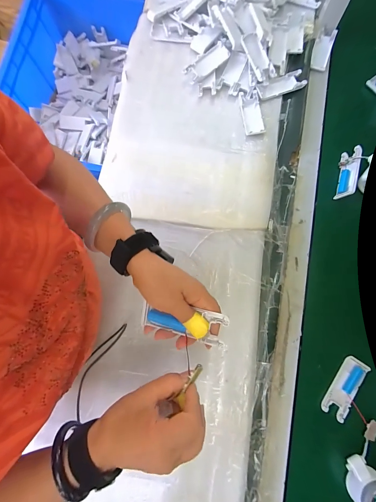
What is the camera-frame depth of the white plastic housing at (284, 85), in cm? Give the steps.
Opposite edges: (259, 97), (306, 81)
Physical span across the line of sight ≈ 11.1 cm
Span in the image = √((306 − 259)² + (97 − 81)²) = 50 px
Focal length ≈ 250 px
Distance = focal length × physical span / span in the image = 250 × 11.1 / 50 = 55.5 cm
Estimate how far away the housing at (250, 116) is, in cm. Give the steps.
Opposite edges: (241, 92), (250, 136)
Physical span across the line of sight ≈ 9.8 cm
Span in the image = √((250 − 241)² + (136 − 92)²) = 45 px
Distance = focal length × physical span / span in the image = 250 × 9.8 / 45 = 54.4 cm
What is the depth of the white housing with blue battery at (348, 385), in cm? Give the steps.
Opposite edges: (354, 357), (326, 412)
Physical span across the line of sight ≈ 11.1 cm
Span in the image = √((354 − 326)² + (412 − 357)²) = 62 px
Distance = focal length × physical span / span in the image = 250 × 11.1 / 62 = 44.8 cm
